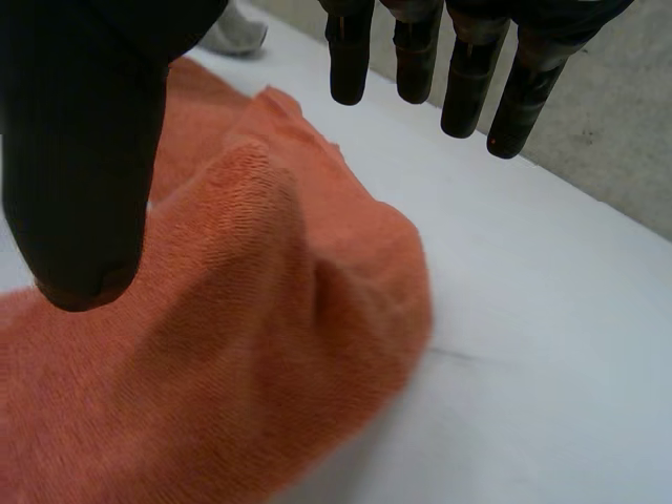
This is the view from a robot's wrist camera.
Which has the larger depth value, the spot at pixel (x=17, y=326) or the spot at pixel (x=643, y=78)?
spot at pixel (x=643, y=78)

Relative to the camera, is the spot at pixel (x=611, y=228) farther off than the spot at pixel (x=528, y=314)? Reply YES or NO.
YES

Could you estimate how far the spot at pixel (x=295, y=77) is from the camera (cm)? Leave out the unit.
59.5

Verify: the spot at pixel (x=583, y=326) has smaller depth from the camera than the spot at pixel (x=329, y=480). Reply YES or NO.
NO

